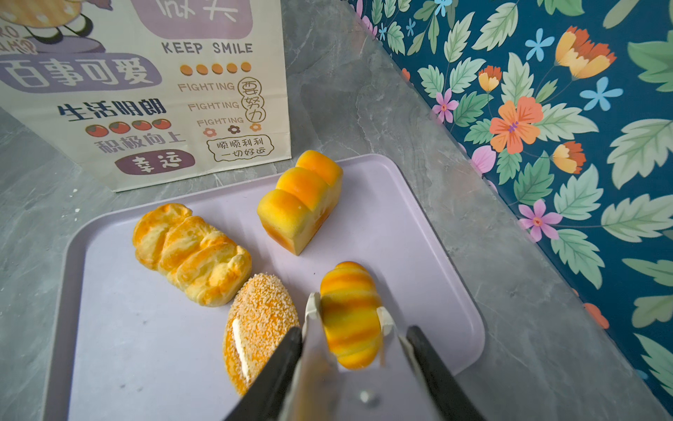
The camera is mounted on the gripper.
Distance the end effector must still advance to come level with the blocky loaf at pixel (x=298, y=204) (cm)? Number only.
14.4
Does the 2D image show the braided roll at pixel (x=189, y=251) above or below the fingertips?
above
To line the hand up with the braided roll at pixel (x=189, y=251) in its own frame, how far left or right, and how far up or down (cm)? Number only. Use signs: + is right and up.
(-14.9, -4.7)
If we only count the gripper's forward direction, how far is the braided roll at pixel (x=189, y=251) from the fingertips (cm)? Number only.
11.5
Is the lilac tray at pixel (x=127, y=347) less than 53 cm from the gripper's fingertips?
yep
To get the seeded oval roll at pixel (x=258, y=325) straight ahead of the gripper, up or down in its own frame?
down
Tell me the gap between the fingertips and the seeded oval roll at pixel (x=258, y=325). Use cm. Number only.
12.7
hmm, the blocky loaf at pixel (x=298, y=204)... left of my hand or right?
left
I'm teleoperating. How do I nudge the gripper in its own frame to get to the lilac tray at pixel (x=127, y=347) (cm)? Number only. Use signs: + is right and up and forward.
(-20.0, -11.4, 7.2)
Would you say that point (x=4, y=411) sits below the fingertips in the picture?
yep
